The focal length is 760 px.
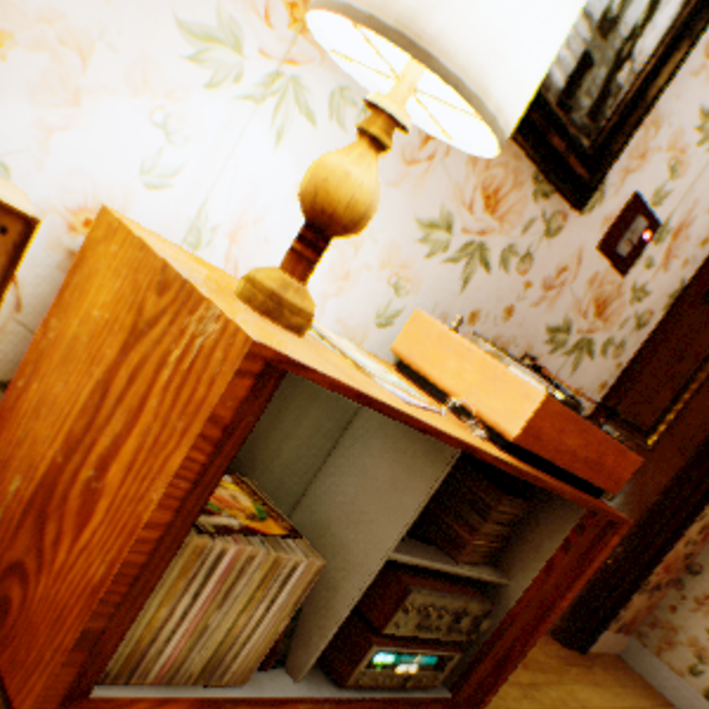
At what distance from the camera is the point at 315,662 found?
1959mm

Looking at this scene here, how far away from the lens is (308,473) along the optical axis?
6.48 ft

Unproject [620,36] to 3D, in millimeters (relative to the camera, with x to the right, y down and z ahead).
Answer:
(721, -830, 2275)

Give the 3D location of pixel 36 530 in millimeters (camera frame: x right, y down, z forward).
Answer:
(-601, 338, 1379)

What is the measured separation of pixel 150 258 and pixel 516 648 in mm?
1661

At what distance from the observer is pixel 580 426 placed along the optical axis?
195cm

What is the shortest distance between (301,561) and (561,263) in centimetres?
150

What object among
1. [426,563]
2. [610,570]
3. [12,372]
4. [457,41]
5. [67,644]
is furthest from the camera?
[610,570]

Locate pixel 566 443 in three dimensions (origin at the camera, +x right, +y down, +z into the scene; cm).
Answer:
(54, 24, 195)

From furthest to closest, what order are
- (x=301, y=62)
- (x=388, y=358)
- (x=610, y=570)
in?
(x=610, y=570) → (x=388, y=358) → (x=301, y=62)

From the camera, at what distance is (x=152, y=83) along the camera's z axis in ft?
5.28

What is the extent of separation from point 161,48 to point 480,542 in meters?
1.45

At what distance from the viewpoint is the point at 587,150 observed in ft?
7.80

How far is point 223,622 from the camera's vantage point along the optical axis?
151cm

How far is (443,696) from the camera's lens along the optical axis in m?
2.22

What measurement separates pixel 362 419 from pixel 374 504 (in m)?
0.24

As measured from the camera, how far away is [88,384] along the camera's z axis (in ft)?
4.65

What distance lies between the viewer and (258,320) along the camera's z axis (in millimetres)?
1378

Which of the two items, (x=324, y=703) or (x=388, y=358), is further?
(x=388, y=358)

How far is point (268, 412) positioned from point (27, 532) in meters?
0.62

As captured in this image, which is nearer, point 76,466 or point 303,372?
point 303,372

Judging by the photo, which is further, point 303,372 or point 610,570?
point 610,570

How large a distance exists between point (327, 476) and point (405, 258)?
2.14 ft
